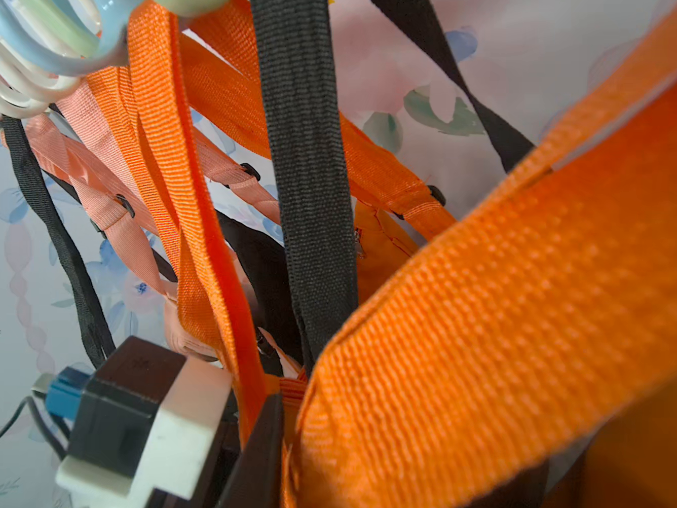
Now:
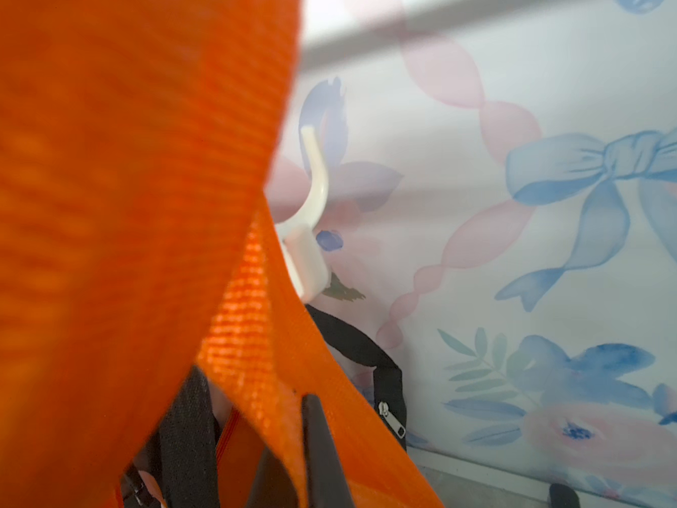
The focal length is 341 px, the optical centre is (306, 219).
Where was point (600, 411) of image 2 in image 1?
out of view
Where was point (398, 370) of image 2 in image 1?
hidden
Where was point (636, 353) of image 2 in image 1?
out of view
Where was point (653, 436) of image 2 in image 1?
out of view
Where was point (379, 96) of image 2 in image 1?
out of view
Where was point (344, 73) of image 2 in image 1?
out of view
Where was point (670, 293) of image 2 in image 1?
out of view
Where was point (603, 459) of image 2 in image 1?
out of view
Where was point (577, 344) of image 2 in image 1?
out of view
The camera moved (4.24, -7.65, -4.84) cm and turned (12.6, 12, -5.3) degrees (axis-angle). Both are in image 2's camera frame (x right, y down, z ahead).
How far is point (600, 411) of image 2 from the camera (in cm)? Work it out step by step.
Same point in image 1: out of view, so can't triangulate
Depth by eye ≈ 33.8 cm
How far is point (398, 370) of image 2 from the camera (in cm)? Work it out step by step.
Same point in image 1: hidden, so can't triangulate
Depth by eye ≈ 42.0 cm
